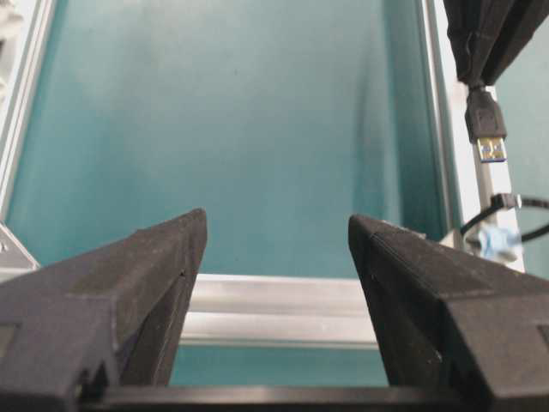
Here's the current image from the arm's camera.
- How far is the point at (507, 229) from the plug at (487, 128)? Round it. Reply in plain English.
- About 7 cm.
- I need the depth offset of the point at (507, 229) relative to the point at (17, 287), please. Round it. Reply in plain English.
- The point at (507, 229) sits 18 cm further back.
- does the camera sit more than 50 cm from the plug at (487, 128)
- No.
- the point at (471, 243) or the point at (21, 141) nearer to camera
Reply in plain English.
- The point at (471, 243) is nearer.
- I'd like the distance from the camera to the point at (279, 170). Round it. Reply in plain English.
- It's about 32 cm away.
